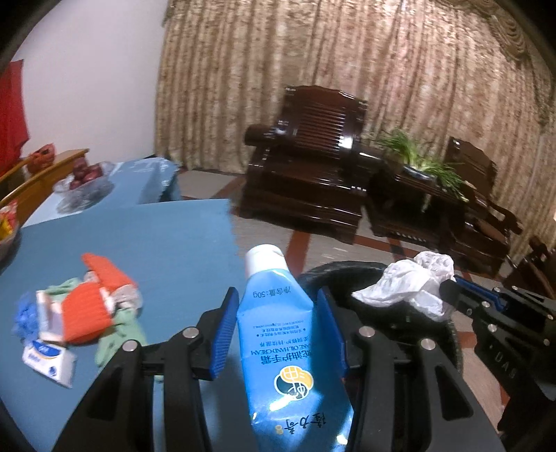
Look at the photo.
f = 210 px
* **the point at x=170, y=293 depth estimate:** 1 foot
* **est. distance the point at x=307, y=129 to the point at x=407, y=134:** 3 feet
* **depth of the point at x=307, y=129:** 5 feet
